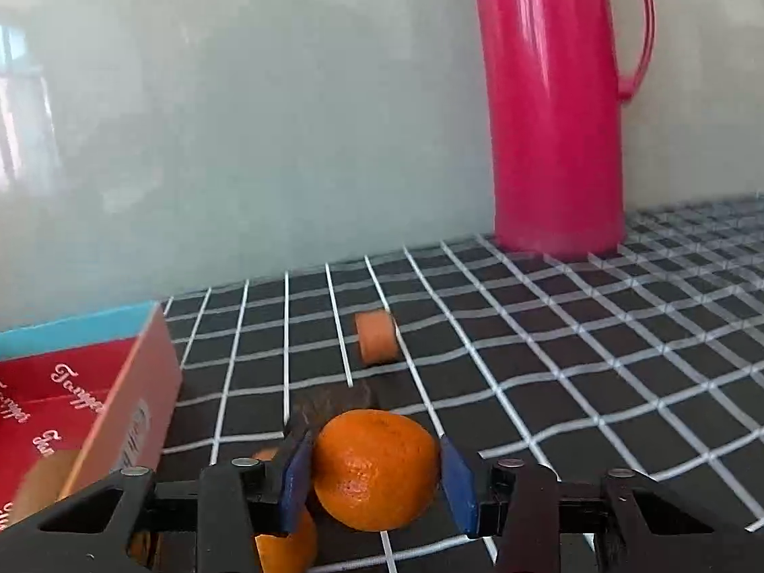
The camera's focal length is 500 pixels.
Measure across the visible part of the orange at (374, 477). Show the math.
Physical span ≈ 3.4 cm
Opposite edges: (369, 532), (381, 411)
Apparent span = √((381 − 369)² + (532 − 411)²) = 122 px
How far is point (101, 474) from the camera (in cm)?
17.3
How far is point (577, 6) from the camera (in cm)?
35.0
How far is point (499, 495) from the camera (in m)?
0.10
